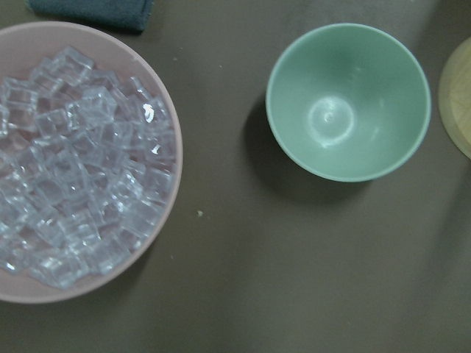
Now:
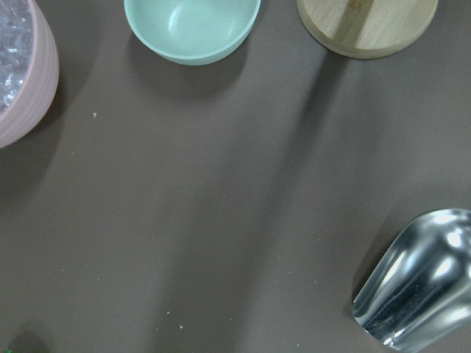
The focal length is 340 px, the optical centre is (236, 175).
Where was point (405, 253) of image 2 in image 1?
out of view
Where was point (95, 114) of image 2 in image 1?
[200, 212]
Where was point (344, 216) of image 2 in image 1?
out of view
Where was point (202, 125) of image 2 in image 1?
[327, 237]
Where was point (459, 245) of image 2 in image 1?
out of view
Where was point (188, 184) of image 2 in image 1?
[309, 306]
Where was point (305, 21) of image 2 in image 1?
[448, 127]
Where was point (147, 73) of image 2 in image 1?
[264, 168]
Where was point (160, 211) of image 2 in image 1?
[275, 336]
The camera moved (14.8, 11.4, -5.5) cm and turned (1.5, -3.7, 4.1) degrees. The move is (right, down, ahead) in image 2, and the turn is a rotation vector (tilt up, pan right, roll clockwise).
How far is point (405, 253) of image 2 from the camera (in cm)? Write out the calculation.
In image 1: out of view, so can't triangulate
Depth by eye ≈ 32.3 cm
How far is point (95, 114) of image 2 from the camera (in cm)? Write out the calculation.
In image 1: (200, 212)
Lens distortion: small
With the camera's turn undone = (200, 212) rotated by (-1.5, 3.7, -4.1) degrees = (225, 223)
Parallax in x = 225 - 95 = 130 px
Pixels from centre = 225 - 236 = -11 px
Depth = (focal length × move right - pixels from centre × move ahead) / parallax = (340 × 14.8 - (-11) × (-5.5)) / 130 = (5032 - 60.5) / 130 = 4971.5 / 130 = 38.2 cm
